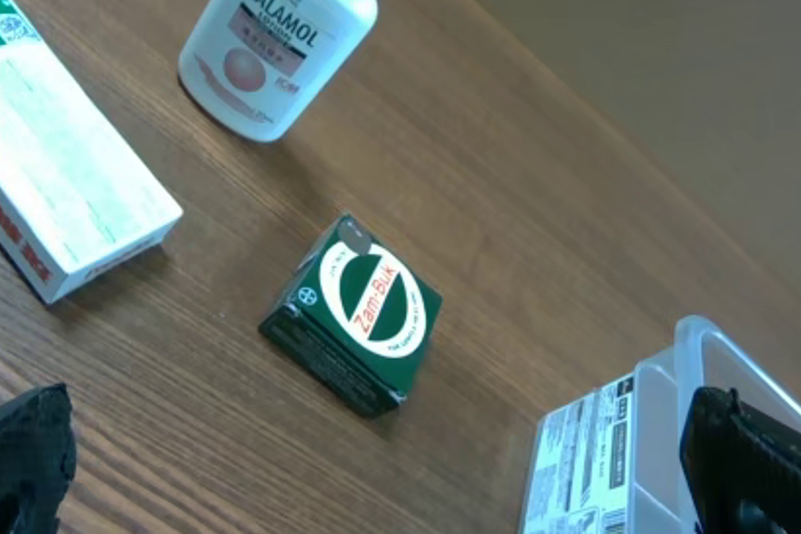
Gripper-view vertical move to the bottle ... Up.
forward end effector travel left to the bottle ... 0.19 m.
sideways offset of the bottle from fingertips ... 0.04 m left.
